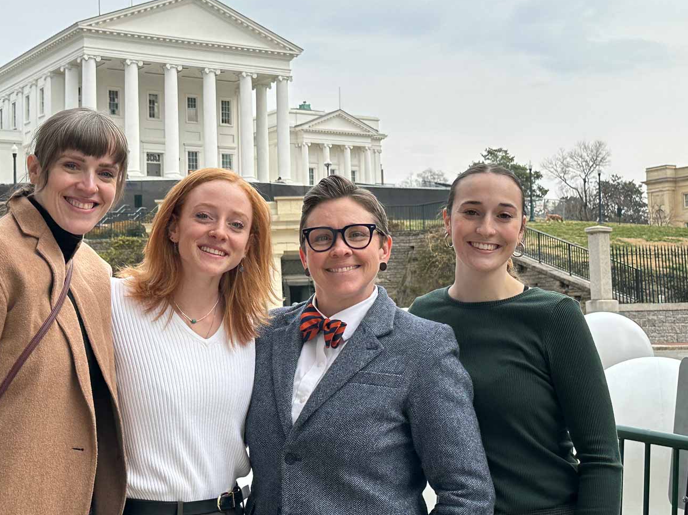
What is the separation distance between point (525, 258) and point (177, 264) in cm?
3397

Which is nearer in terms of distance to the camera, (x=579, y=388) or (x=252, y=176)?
(x=579, y=388)

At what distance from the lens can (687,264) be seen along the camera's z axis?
114ft

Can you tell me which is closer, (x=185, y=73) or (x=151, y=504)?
(x=151, y=504)

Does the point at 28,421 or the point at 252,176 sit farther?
the point at 252,176

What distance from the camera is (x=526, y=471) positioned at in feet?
9.26

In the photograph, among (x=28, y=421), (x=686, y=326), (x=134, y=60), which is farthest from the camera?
(x=134, y=60)

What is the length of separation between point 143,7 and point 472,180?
212 feet

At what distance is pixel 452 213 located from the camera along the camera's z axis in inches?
122

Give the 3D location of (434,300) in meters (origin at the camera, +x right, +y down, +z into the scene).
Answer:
(0.32, 0.15, 3.15)

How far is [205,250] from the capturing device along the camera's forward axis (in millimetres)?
2982

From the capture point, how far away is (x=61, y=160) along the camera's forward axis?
2832 millimetres

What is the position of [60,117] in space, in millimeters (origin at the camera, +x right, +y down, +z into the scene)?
(-927, -459, 2857)

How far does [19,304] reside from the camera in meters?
2.62

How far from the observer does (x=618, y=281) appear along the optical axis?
3339cm

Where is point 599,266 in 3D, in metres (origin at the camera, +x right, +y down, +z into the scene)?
(8.92, 0.29, 31.63)

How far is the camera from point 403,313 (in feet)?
9.47

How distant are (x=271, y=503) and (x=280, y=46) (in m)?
68.5

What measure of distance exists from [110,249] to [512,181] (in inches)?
1233

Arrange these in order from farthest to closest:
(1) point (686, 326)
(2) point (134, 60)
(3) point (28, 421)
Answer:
(2) point (134, 60), (1) point (686, 326), (3) point (28, 421)

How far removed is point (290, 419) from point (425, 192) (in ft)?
210

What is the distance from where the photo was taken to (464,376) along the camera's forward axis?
8.99 feet

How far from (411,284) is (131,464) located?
35487mm
